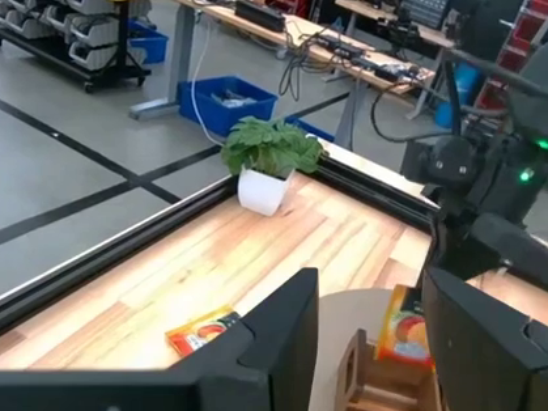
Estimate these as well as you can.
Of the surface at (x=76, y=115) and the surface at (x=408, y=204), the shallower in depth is the surface at (x=408, y=204).
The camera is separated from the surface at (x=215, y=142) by 2.7 m.
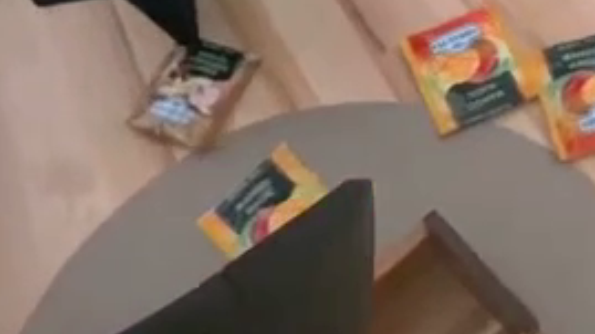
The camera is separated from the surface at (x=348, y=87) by 0.4 m.
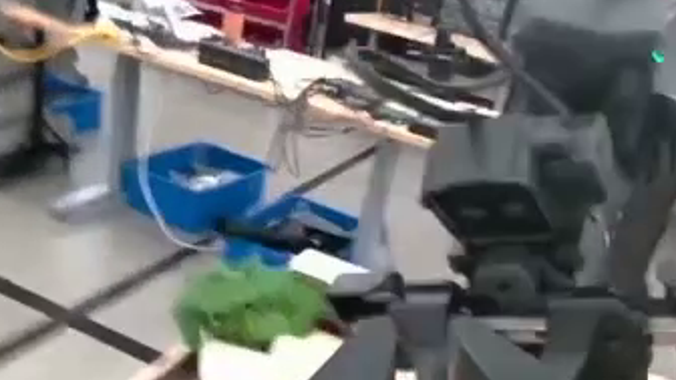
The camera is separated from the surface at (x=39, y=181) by 3.0 m.
